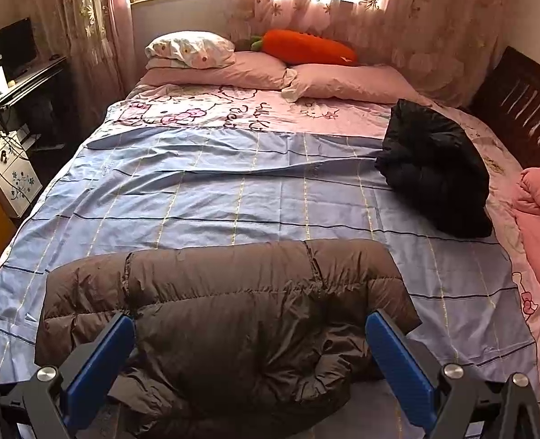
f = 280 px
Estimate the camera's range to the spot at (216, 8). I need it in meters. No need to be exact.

1.32 m

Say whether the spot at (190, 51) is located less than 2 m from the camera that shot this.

yes

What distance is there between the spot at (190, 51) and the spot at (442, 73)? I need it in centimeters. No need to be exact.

160 cm

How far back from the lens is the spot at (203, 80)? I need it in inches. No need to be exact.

50 in

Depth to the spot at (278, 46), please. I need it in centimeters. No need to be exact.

138 cm

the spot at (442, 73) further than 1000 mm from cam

yes

